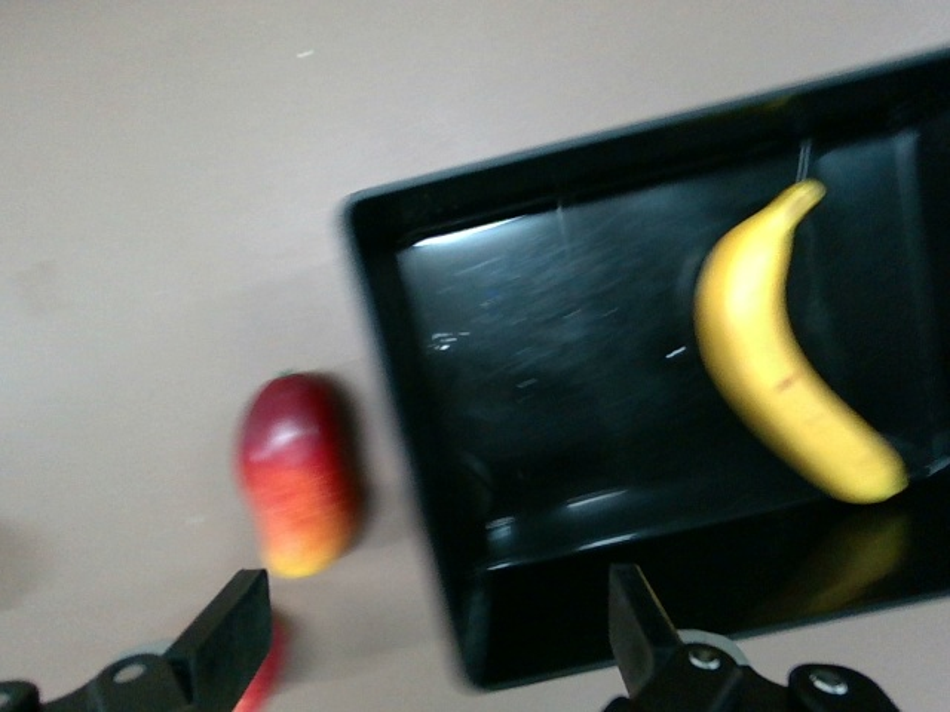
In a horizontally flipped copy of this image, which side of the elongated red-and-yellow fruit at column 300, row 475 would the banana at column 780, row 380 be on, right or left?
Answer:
left
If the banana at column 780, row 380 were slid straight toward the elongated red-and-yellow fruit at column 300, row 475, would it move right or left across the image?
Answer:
left
